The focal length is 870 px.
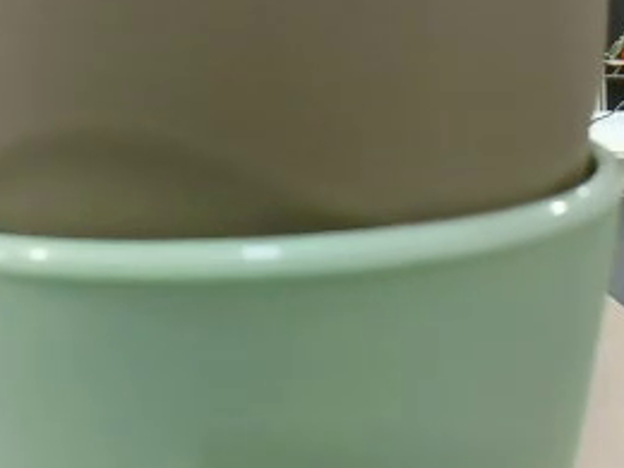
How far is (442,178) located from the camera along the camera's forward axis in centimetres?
6.4

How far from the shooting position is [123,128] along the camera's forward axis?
61 millimetres

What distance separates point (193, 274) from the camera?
0.196 feet

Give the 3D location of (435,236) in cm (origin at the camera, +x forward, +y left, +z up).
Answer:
(6.3, -0.9, 0.0)

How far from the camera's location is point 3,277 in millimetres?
63

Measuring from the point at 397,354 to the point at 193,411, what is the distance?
16 millimetres

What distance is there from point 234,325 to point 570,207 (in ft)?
0.097

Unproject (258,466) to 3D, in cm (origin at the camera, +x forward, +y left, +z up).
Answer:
(6.5, 0.4, -1.8)

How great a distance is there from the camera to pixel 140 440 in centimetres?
6.4

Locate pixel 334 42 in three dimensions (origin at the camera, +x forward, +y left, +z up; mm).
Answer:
(59, -2, 13)

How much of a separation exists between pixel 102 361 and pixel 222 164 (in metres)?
0.017

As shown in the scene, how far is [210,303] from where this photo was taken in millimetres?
60

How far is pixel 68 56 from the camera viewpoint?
2.33 inches

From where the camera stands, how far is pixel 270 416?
0.063 meters

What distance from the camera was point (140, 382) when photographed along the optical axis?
63 mm
